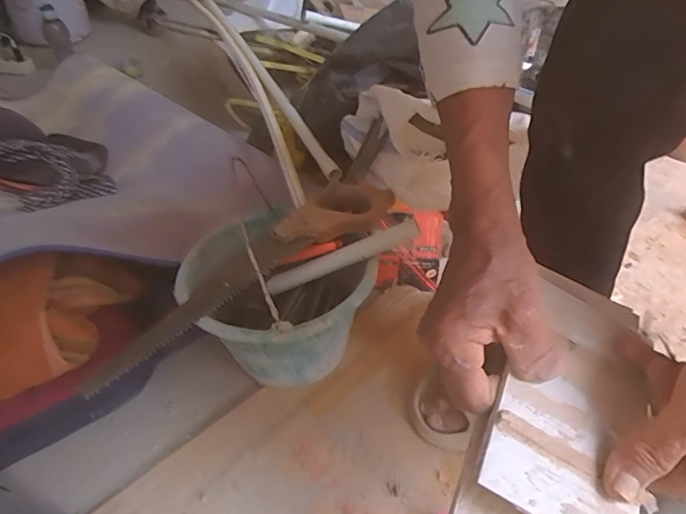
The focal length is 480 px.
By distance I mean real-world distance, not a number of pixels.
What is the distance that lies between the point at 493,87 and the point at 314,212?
14.98 inches

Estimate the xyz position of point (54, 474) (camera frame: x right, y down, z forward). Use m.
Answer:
(-0.356, 0.268, 0.596)

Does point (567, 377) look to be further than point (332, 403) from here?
No

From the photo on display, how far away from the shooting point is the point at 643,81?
1.168 ft

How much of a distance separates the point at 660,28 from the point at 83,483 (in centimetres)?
74.1

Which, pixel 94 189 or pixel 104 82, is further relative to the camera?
pixel 104 82

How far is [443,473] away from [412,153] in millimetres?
424

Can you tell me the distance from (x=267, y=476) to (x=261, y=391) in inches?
5.11

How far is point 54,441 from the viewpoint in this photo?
63.4 cm

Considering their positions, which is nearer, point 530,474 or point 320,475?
point 530,474

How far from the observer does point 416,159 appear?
67.7cm

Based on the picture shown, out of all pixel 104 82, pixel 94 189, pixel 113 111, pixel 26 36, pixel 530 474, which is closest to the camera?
pixel 530 474

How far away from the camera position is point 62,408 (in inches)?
23.54

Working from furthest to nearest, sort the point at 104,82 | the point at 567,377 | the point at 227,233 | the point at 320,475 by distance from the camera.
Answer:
the point at 104,82
the point at 227,233
the point at 320,475
the point at 567,377

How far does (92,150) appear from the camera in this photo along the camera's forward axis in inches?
44.89

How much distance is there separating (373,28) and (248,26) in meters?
0.686

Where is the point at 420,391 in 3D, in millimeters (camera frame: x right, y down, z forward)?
(104, 180, 650)

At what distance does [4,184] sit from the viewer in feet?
3.308

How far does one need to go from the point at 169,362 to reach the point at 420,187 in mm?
447

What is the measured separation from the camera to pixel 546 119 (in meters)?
0.393

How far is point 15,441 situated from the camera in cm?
59.0

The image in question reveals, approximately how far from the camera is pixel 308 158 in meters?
1.031

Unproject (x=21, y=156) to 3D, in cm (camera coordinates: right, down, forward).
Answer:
(-66.8, -20.9, 100.4)
